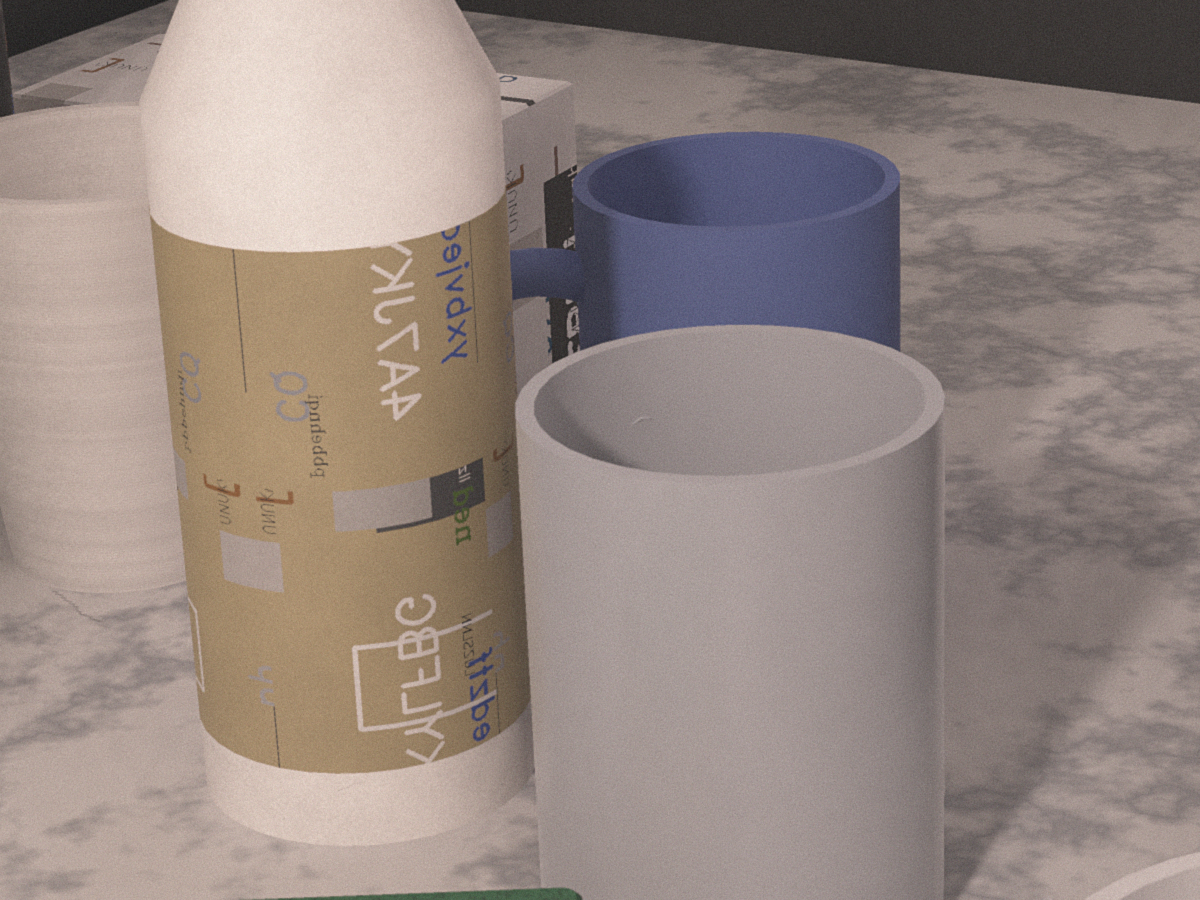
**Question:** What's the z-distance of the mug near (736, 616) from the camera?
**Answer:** Estimated at 0.492 m.

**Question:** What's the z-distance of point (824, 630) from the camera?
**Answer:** Estimated at 0.496 m.

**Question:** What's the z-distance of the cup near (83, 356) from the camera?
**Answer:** Estimated at 0.654 m.

